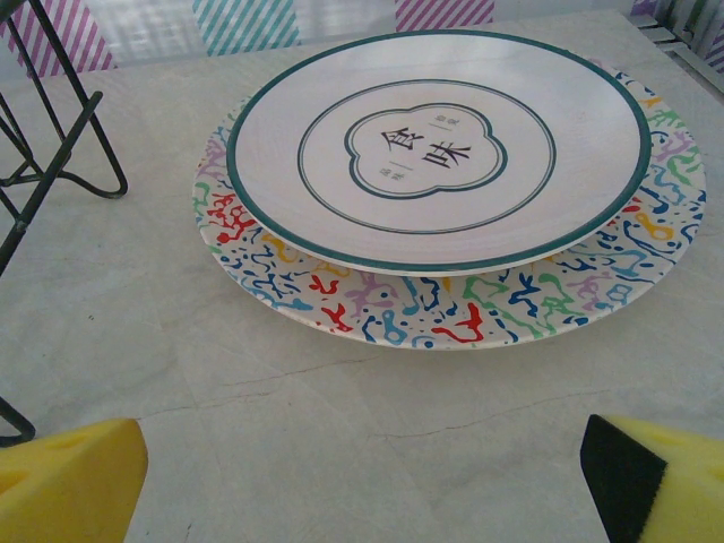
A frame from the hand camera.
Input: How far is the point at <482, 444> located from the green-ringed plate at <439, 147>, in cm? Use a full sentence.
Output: The distance separating the point at <482, 444> and the green-ringed plate at <439, 147> is roughly 15.0 cm.
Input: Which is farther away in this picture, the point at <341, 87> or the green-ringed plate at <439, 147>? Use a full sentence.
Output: Between the point at <341, 87> and the green-ringed plate at <439, 147>, the one lying at greater depth is the point at <341, 87>.
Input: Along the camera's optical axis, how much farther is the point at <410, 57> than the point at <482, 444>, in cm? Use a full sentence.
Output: Along the optical axis, the point at <410, 57> is offset behind the point at <482, 444> by 12.6 cm.
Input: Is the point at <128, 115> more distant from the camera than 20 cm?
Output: Yes.
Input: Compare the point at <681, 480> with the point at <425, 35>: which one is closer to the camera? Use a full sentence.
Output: Out of the point at <681, 480> and the point at <425, 35>, closest to the camera is the point at <681, 480>.
